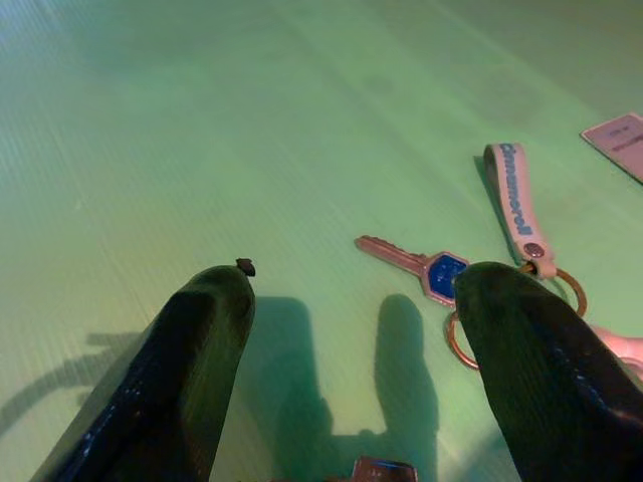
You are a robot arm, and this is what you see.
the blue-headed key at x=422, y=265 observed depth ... 16.6 centimetres
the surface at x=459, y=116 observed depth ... 23.2 centimetres
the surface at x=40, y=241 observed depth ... 15.8 centimetres
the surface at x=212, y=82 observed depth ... 22.5 centimetres
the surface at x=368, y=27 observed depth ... 27.8 centimetres
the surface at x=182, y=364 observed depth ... 6.4 centimetres
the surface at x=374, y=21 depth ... 28.4 centimetres
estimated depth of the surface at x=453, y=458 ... 12.8 centimetres
